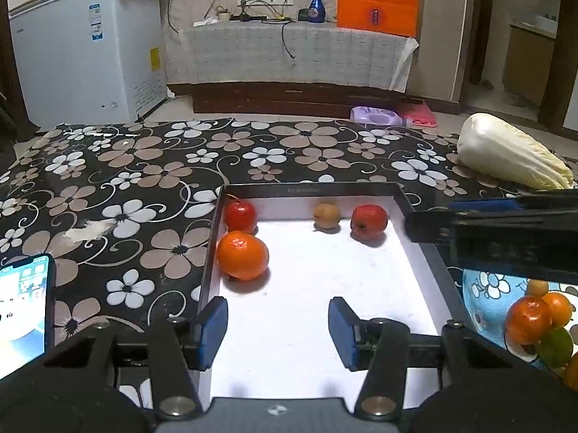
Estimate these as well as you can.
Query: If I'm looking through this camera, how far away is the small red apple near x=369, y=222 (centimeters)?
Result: 30.0
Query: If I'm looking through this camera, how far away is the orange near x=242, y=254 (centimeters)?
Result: 25.5
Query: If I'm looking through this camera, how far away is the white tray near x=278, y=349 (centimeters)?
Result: 22.5
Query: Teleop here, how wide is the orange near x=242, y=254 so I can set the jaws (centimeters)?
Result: 4.2
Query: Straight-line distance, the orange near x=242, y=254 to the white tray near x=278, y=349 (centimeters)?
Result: 7.5
